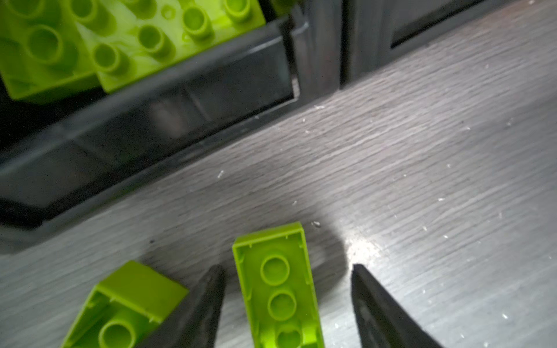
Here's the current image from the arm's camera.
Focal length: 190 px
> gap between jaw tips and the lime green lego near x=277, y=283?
1.4 centimetres.
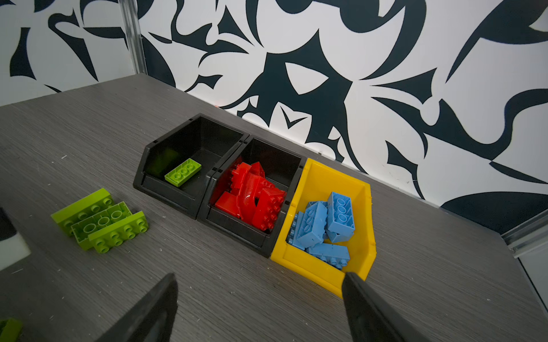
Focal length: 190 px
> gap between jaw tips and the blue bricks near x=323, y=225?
19.8 centimetres.
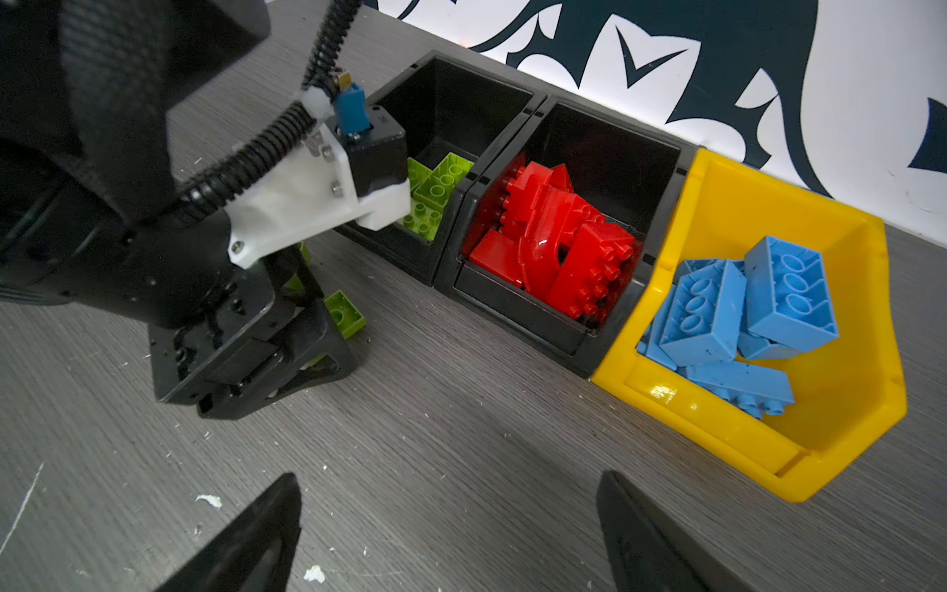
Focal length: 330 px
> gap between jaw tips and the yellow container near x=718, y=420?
16.6 centimetres.
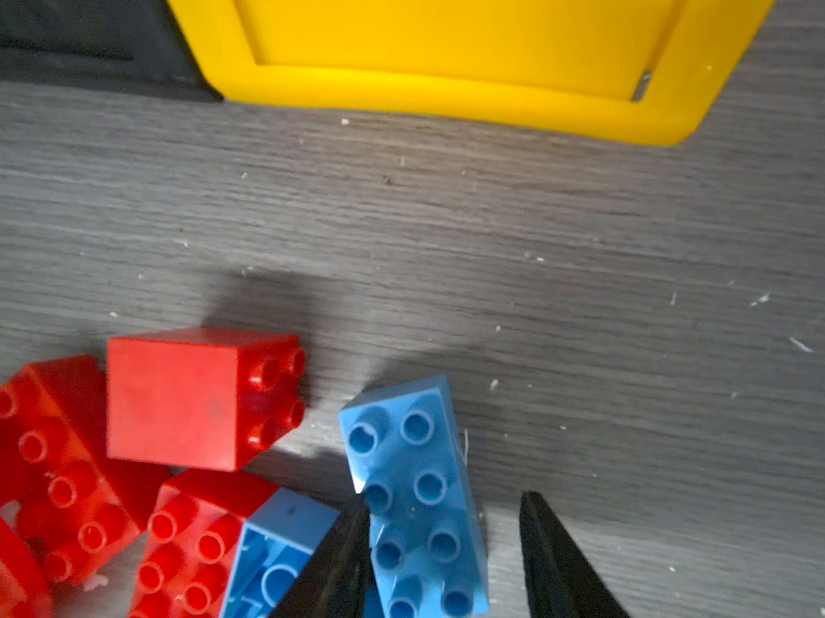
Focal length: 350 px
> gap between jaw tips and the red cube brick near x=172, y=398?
8.1 centimetres.
